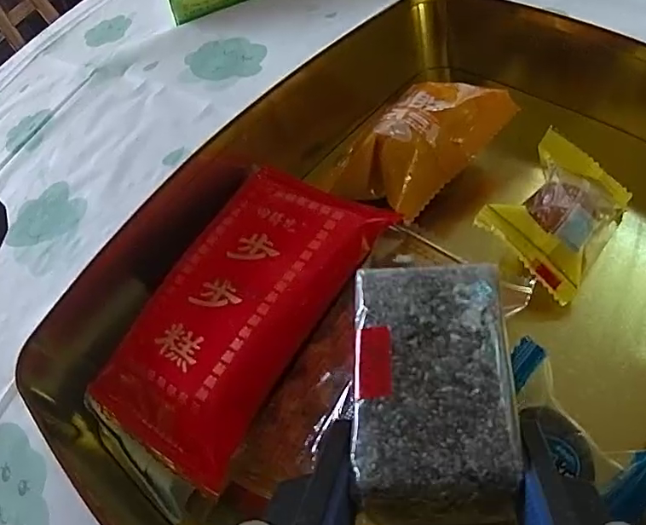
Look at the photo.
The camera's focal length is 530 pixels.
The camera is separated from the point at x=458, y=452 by 10 cm.
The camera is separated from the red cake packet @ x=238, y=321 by 15 cm.
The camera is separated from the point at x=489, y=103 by 19 cm.
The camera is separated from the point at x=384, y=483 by 10 cm.
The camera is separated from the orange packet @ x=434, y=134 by 18 cm.
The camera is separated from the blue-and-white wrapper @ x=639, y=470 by 11 cm.
